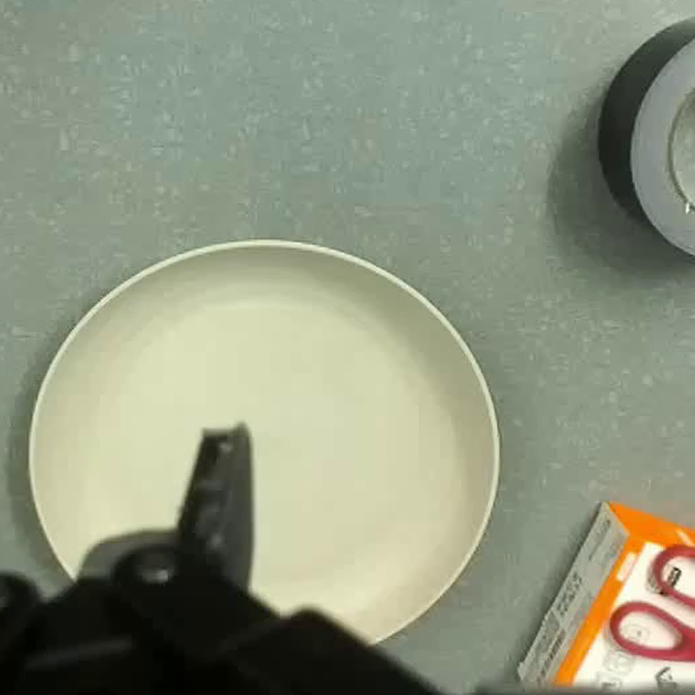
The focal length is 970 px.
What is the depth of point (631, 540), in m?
0.540
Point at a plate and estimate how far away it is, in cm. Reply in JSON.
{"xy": [274, 336], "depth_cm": 53.2}
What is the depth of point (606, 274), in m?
0.532
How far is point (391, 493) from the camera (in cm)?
56.1
